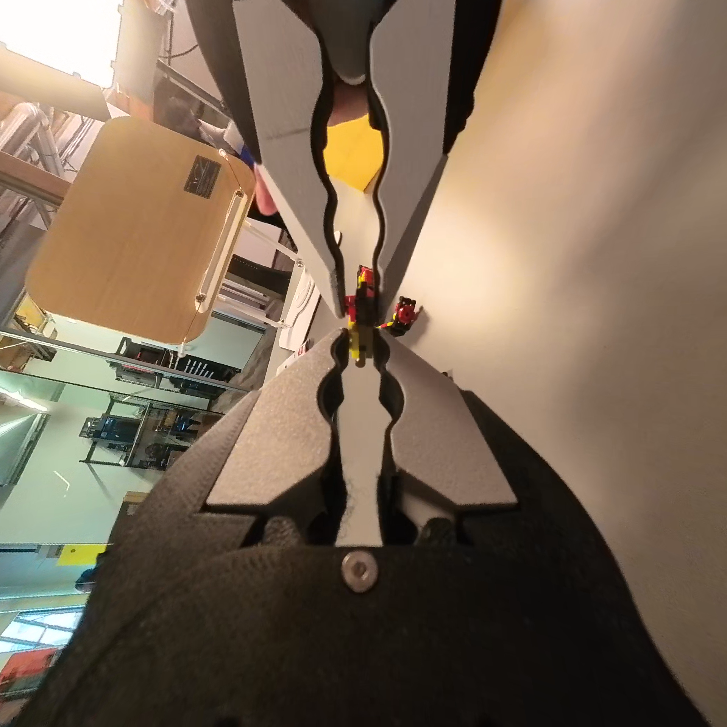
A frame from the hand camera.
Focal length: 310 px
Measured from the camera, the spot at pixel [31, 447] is 189.4 inches away.
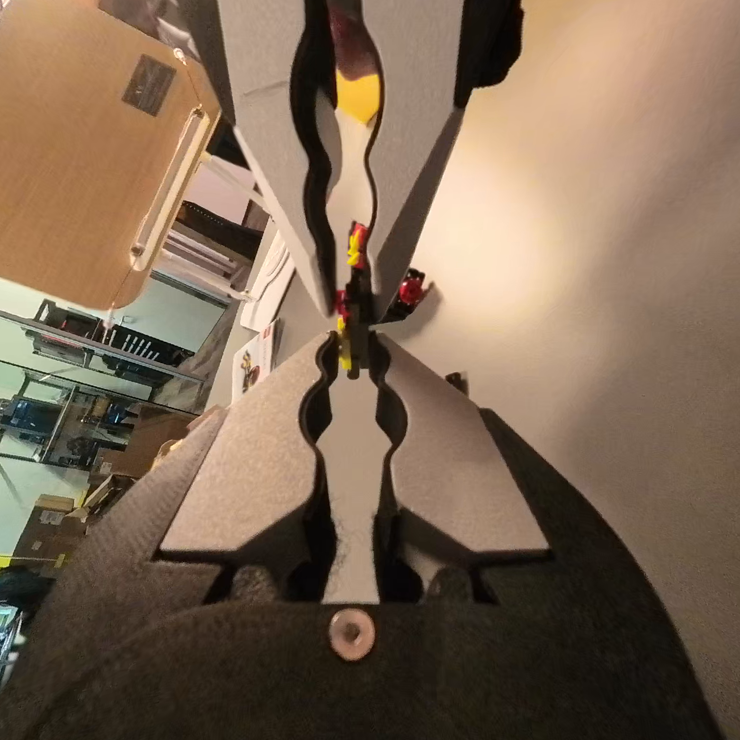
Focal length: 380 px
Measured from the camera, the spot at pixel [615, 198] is 6.8 inches away.
